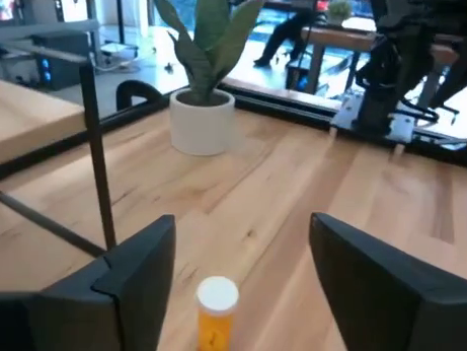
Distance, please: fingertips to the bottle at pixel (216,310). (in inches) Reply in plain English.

The separation between the fingertips and the bottle at pixel (216,310) measures 4.3 in.

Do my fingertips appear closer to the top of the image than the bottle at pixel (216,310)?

Yes.

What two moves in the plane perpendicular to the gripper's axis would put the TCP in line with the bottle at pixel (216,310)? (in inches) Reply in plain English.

To line the gripper up with the bottle at pixel (216,310) in its own frame, it should move 0.3 in left and 3.5 in down.

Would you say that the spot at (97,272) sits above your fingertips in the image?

No.

